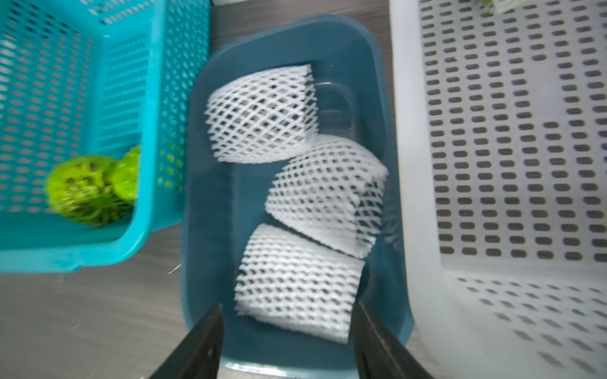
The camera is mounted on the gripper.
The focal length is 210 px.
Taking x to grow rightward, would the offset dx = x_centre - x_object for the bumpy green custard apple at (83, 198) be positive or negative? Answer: positive
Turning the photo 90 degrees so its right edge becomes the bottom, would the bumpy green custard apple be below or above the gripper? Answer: above
